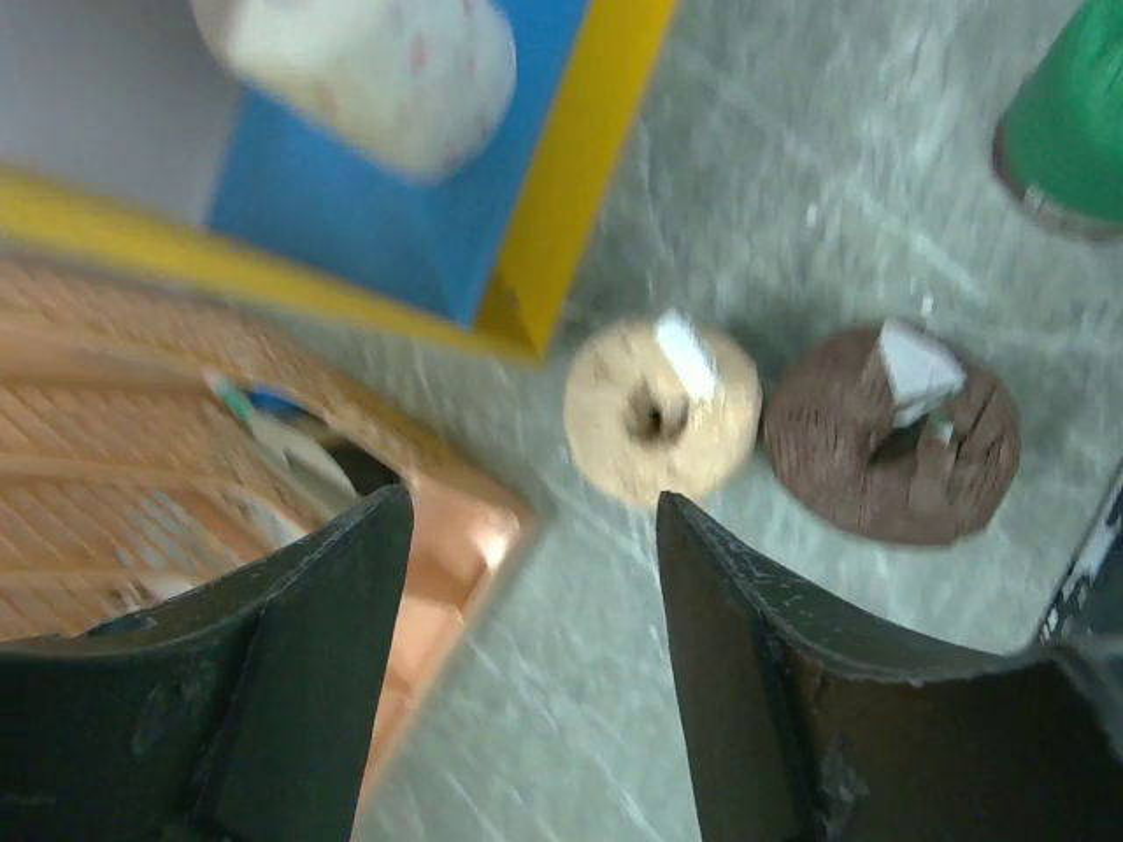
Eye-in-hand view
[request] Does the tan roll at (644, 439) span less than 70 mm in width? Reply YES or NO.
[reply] NO
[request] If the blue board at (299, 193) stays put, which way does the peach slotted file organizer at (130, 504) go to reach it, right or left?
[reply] Right
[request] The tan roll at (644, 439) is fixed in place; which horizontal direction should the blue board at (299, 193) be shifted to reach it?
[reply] Right
